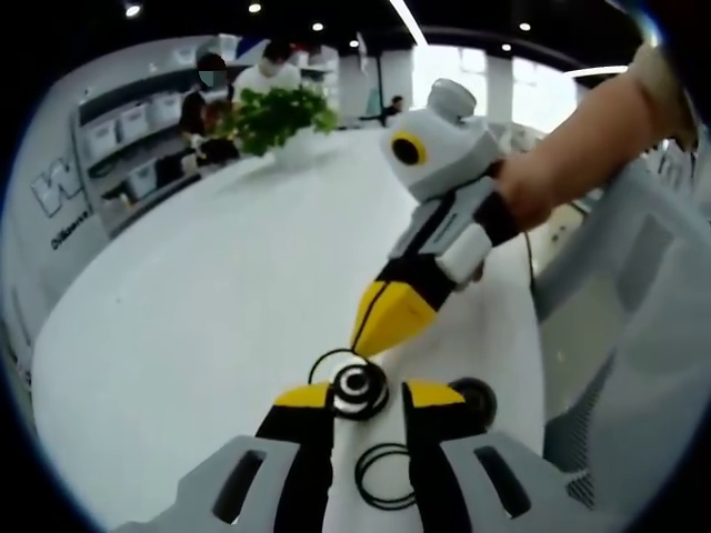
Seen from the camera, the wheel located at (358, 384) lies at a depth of 14 centimetres.
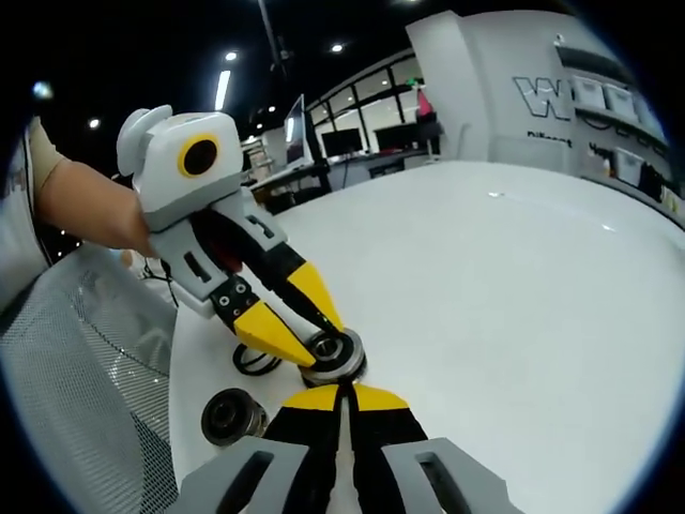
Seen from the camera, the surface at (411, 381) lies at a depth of 12 centimetres.
